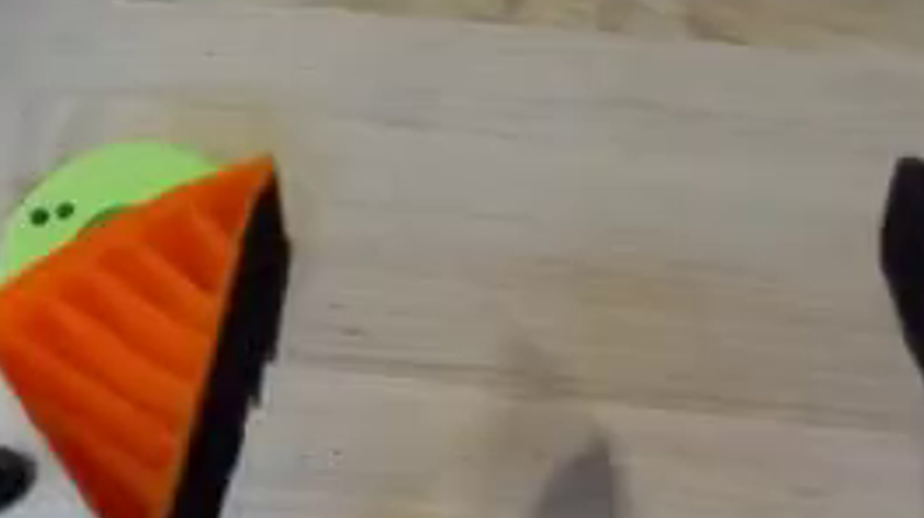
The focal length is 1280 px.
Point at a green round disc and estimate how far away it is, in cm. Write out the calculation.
Position in the image: (106, 162)
Edge pixels: (5, 237), (179, 147)
Span in pixels = sqrt((179 - 5)**2 + (237 - 147)**2) = 196 px
Actual span ~ 6.6 cm
Distance = focal length * actual span / span in pixels = 1280 * 6.6 / 196 = 43.1 cm
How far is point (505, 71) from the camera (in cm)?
47.1
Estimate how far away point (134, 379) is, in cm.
17.1
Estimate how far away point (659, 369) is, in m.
0.422
